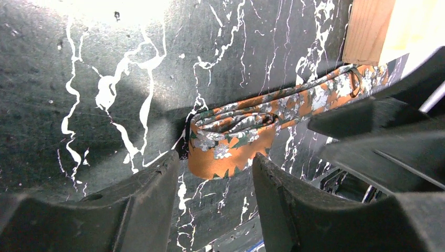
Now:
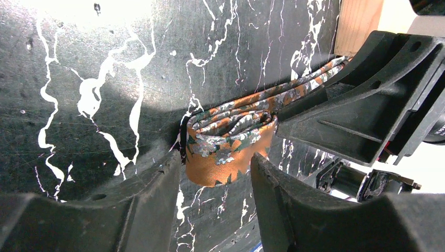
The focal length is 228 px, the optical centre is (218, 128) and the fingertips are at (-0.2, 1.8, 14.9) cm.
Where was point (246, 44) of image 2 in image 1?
[252, 49]
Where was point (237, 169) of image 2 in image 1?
[235, 165]
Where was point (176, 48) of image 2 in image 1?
[185, 51]
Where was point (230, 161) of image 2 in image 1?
[228, 157]
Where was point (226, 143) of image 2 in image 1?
[224, 139]
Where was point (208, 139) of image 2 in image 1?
[208, 135]
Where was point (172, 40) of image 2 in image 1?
[182, 44]
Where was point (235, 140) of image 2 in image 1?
[233, 138]
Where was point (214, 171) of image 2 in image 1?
[213, 165]
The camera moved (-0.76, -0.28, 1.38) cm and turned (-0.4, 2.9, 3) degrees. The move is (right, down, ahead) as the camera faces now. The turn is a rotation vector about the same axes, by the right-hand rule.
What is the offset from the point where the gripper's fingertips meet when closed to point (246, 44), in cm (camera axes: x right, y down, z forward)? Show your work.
Same point in image 1: (252, 49)
Lens distortion: small
Without the rotation = (252, 49) rotated by (0.4, -2.9, -3) degrees = (236, 46)
Disparity in x = 236 - 246 = -10 px
Pixels from centre = 236 - 218 = 18 px
Depth = (focal length · move right - pixels from centre · move ahead) / disparity = (228 · (-0.76) - 18 · 1.38) / (-10) = (-173.28 - 24.84) / (-10) = -198.12 / (-10) = 19.8 cm
Right of the camera = (x - centre x) · depth / focal length = (246 - 218) · 19.8 / 228 = 2.4 cm
Down from the camera = (y - centre y) · depth / focal length = (44 - 128) · 19.8 / 228 = -7.3 cm
From the fingertips = (right, down, depth) - fingertips = (2.4, -7.3, 19.8) - (-0.2, 1.8, 14.9) = (2.6, -9.1, 4.9) cm
Is that point where the fingertips would close? no
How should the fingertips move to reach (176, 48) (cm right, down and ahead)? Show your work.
Same point in image 1: (185, 51)
Lens distortion: small
Without the rotation = (185, 51) rotated by (0.4, -2.9, -3) degrees = (169, 51)
Disparity in x = 169 - 176 = -7 px, too small to triangulate
Depth by eye ≈ 14.7 cm
Right of the camera = (x - centre x) · depth / focal length = (176 - 218) · 14.7 / 228 = -2.7 cm
Down from the camera = (y - centre y) · depth / focal length = (48 - 128) · 14.7 / 228 = -5.2 cm
From the fingertips = (right, down, depth) - fingertips = (-2.7, -5.2, 14.7) - (-0.2, 1.8, 14.9) = (-2.5, -7.0, -0.2) cm
Is that point where the fingertips would close? no
